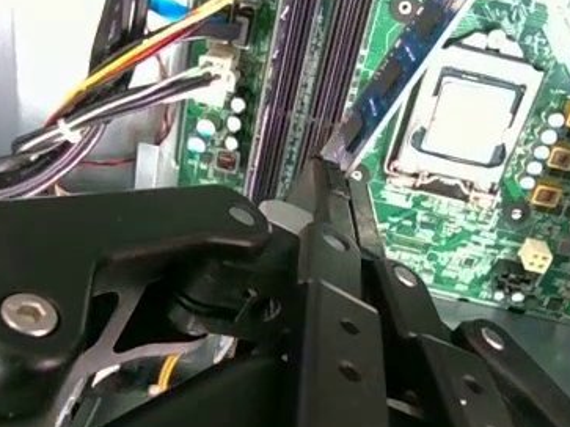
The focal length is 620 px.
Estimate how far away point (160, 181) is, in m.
0.303
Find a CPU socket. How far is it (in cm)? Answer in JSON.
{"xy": [465, 113], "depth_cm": 25.5}
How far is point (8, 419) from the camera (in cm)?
7.2
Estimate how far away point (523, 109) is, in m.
0.252
